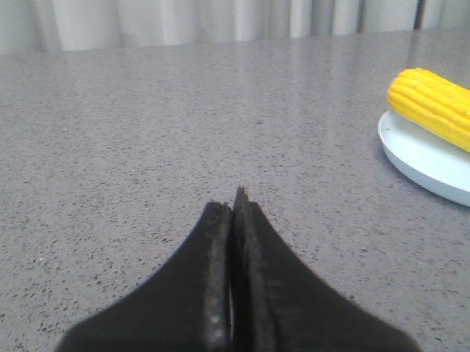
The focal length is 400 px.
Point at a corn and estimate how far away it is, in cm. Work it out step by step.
Position in the image: (454, 112)
Opposite edges: (436, 134), (460, 87)
Apparent size = √((460 - 436)² + (134 - 87)²) = 53 px
True size ≈ 4.7 cm
Depth = focal length · true size / apparent size = 400 · 4.7 / 53 = 35.5 cm
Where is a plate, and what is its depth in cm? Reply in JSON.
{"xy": [446, 170], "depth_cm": 34.0}
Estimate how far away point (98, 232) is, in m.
0.289
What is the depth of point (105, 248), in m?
0.274
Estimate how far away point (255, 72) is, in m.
0.585
